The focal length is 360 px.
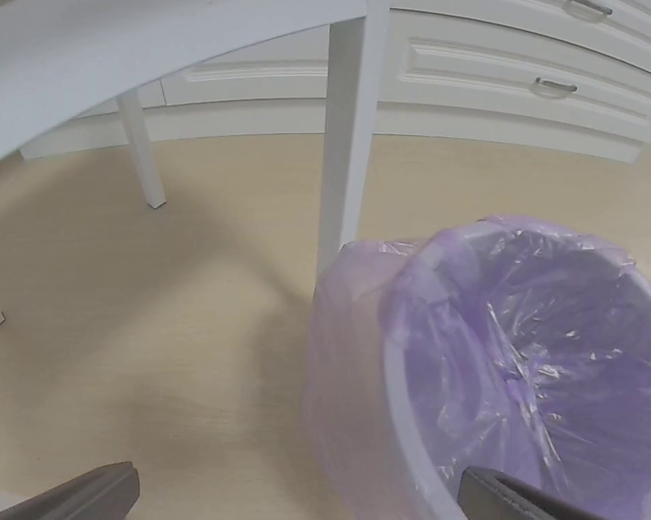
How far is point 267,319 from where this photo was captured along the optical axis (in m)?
0.446

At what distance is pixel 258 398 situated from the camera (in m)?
0.377

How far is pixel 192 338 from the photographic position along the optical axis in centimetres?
42.0

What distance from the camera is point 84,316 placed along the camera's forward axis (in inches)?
16.82

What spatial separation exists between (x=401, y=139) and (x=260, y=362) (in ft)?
1.861

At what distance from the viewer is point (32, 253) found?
49.5 centimetres

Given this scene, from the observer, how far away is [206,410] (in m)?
0.362

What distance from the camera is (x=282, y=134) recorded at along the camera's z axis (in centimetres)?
73.5

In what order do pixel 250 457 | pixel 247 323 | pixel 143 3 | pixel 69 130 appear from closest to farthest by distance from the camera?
pixel 143 3 < pixel 250 457 < pixel 247 323 < pixel 69 130

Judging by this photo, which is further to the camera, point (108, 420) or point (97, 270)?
point (97, 270)

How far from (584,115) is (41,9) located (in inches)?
38.45

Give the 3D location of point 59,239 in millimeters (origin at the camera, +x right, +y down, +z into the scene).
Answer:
(-455, -45, 517)

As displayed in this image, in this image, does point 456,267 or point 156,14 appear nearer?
point 156,14

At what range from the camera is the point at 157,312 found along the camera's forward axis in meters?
0.440

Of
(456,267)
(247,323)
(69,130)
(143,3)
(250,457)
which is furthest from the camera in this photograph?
(69,130)

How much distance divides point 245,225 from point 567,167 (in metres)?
0.749

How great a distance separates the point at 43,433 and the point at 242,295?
1.026 feet

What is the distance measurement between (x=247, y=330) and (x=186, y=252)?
0.169 meters

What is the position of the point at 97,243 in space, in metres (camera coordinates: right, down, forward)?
(-0.370, -0.034, 0.516)

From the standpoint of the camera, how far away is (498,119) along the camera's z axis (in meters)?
0.741

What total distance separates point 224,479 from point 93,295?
325mm

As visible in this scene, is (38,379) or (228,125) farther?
(228,125)

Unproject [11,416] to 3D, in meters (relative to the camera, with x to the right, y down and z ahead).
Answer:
(-0.398, 0.191, 0.322)
